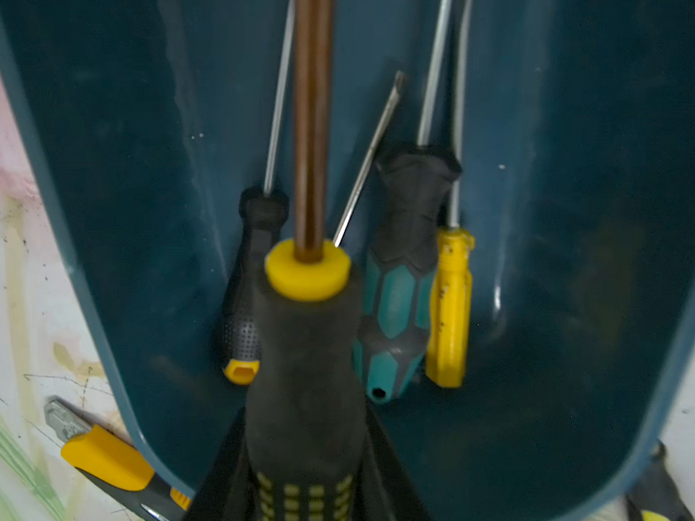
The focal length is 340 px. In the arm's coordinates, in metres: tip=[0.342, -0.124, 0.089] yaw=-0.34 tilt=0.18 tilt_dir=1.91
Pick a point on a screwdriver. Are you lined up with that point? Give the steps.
Screwdriver: pixel (417, 170)
Spot straight below the gripper: (303, 425)
Gap right in the image ≈ 0.034 m
Gap up in the image ≈ 0.061 m
Image right, in the arm's axes = (cos(yaw), sin(yaw)) = (cos(-0.34), sin(-0.34)) = (0.943, -0.333)
Image up, in the arm's axes = (-sin(yaw), cos(yaw)) = (0.333, 0.943)
Move = gap right × image right + gap up × image up = 0.034 × (0.943, -0.333) + 0.061 × (0.333, 0.943) = (0.052, 0.046) m
Goal = tip + move = (0.342, -0.124) + (0.052, 0.046) = (0.394, -0.078) m
Length of the move = √(0.052² + 0.046²) = 0.069 m
Lined up (within 0.02 m)? 0.069 ≥ 0.02, so no
